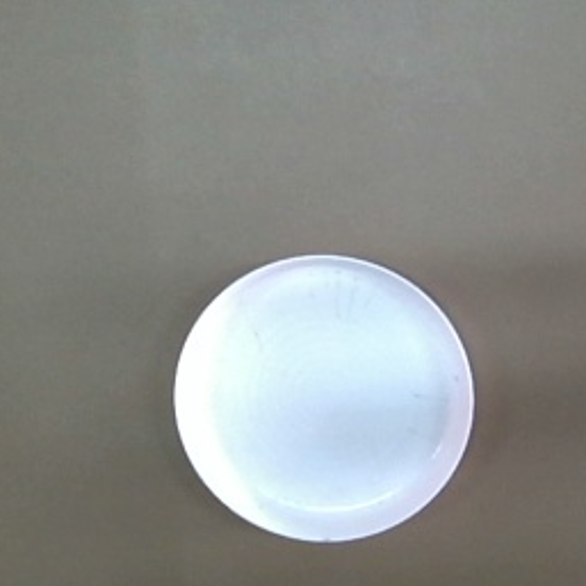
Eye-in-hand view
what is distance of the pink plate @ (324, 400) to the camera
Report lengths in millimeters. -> approx. 562 millimeters
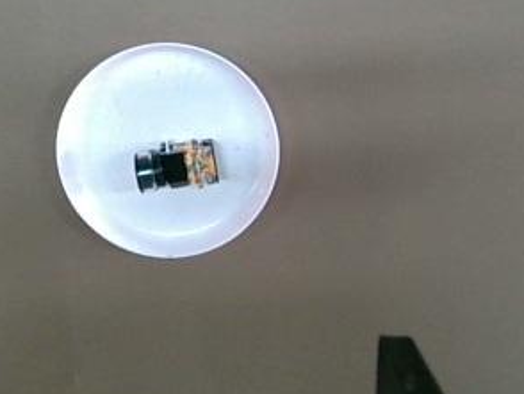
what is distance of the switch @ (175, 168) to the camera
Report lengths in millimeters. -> approx. 560 millimeters
